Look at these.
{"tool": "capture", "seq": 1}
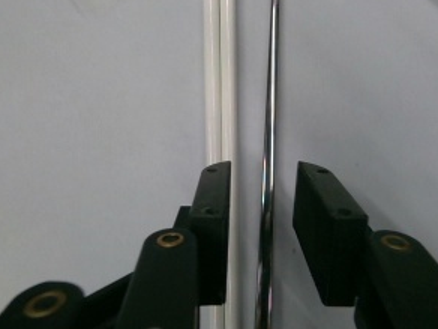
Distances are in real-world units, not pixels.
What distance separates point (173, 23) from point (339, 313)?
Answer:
Straight line: 13.4 cm.
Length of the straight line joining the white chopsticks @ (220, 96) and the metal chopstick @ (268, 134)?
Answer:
I get 2.7 cm.
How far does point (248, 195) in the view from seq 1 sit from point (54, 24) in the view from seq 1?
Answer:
~12.7 cm
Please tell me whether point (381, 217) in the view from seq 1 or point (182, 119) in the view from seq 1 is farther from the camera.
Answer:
My answer is point (182, 119) in the view from seq 1.
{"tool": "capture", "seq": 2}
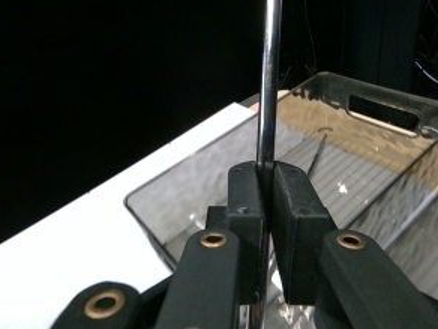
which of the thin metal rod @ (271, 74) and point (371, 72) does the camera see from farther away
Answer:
My answer is point (371, 72).
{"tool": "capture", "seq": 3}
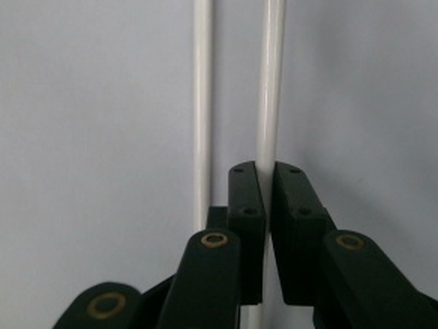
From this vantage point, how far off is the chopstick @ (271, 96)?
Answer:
I'd estimate 10.0 cm.
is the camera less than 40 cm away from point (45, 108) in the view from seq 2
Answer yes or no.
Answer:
No
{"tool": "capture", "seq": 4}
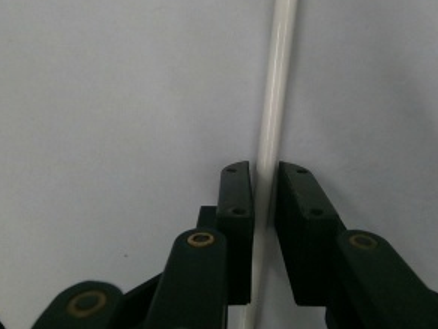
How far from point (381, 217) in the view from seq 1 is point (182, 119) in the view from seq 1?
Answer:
roughly 8.5 cm
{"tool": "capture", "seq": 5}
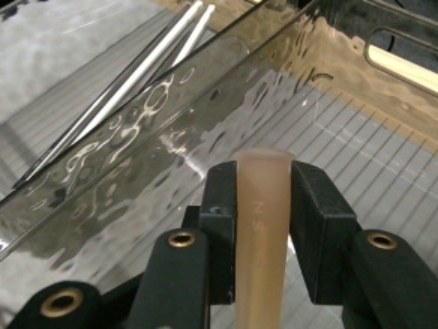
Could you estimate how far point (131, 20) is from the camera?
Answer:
I'd say 32.4 cm.
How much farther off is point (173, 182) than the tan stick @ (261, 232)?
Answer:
Depth difference is 12.5 cm.
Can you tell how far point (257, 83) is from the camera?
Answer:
Maybe 21.2 cm.
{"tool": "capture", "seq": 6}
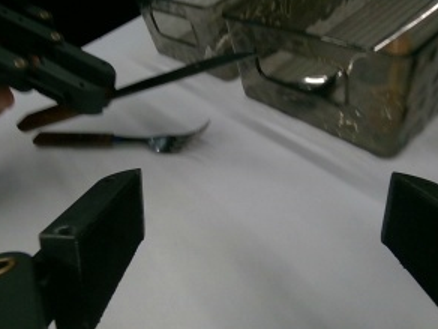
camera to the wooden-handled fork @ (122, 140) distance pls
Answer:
Close to 30.6 cm.
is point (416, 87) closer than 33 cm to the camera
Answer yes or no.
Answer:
Yes
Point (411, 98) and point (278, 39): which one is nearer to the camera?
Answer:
point (411, 98)
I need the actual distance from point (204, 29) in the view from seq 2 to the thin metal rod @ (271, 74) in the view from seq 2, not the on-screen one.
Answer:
96.2 cm
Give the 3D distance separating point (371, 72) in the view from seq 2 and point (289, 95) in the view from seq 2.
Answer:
Roughly 104.7 cm in a straight line.
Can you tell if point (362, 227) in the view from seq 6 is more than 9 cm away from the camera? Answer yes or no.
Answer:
Yes
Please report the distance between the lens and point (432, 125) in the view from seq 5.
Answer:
Roughly 21.9 cm.
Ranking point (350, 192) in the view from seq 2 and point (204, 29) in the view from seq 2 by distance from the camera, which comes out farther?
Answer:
It's point (204, 29) in the view from seq 2.
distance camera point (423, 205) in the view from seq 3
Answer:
11.0 cm from the camera.
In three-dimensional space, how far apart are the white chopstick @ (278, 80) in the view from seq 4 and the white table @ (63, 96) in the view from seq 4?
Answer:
Roughly 6.8 cm.
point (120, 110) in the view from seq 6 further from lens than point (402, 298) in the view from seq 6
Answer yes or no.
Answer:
Yes
